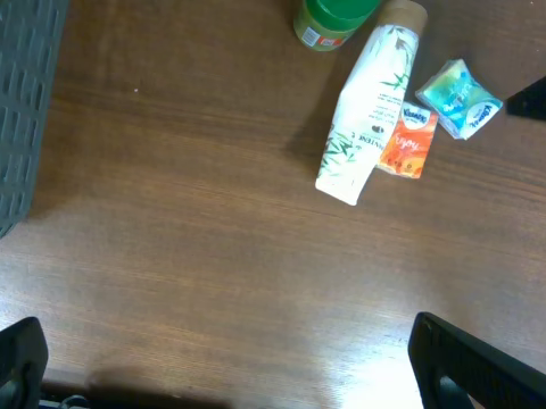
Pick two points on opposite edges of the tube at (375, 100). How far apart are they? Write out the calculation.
True span: about 6.4 cm
Endpoints: (343, 89), (401, 110)
Span in the image = sqrt((401 - 343)^2 + (110 - 89)^2) = 62 px
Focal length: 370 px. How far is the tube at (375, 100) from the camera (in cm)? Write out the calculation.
Depth = focal length * true span / span in the image = 370 * 6.4 / 62 = 38.2 cm
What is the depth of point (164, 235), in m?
0.42
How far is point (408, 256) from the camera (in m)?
0.43
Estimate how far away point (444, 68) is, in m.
0.40
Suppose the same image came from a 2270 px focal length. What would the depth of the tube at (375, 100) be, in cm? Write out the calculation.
Depth = focal length * true span / span in the image = 2270 * 6.4 / 62 = 234.3 cm
